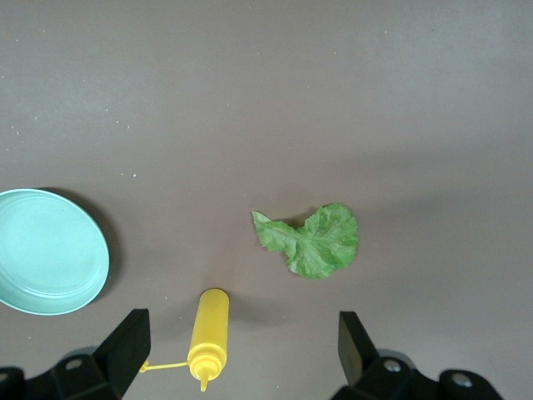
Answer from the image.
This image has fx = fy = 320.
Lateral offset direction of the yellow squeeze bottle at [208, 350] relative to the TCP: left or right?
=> Looks like left.
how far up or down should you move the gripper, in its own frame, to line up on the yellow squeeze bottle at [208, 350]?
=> Shift 5.7 in down.
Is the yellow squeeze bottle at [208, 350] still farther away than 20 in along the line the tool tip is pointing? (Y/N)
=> N
